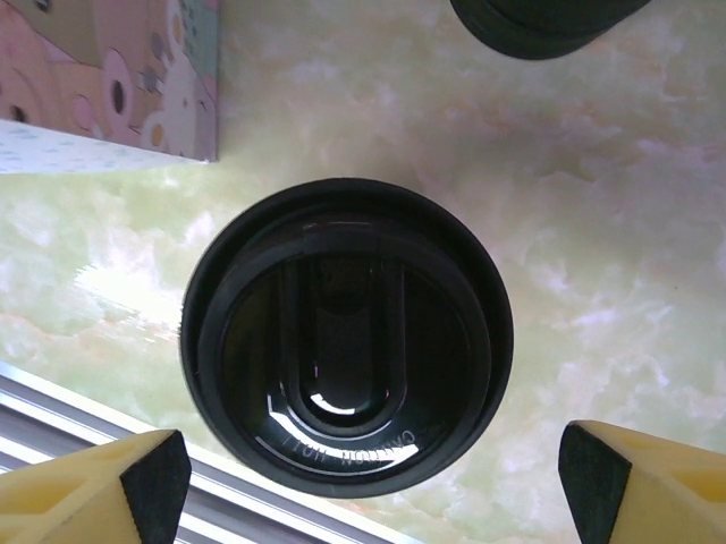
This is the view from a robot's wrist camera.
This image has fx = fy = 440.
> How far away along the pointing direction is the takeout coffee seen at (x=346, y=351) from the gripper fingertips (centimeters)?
Around 1.8 cm forward.
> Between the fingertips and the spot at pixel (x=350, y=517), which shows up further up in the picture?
In the picture, the fingertips appear further up.
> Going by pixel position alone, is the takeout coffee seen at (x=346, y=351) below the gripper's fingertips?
No.
